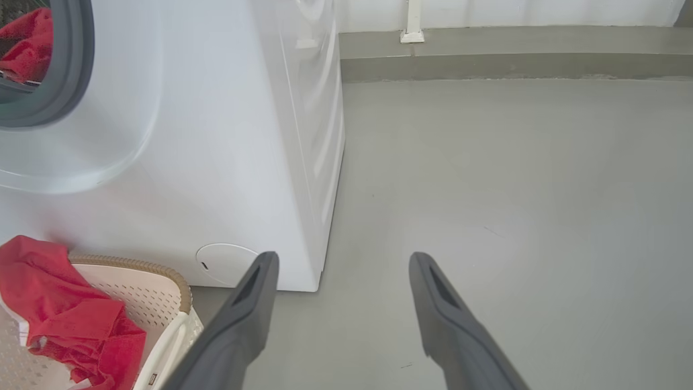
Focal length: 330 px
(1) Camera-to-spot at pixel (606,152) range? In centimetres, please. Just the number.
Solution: 73.9
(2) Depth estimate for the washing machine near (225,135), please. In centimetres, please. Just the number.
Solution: 30.9
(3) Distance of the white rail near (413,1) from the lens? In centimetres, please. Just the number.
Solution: 104.6
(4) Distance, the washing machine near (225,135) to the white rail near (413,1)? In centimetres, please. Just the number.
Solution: 94.9
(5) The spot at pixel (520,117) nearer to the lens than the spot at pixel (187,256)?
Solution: No
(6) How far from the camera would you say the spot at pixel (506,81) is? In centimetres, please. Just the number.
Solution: 102.6
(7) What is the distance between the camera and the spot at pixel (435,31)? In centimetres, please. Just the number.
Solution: 116.3
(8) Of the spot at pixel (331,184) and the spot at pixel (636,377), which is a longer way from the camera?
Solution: spot at pixel (331,184)
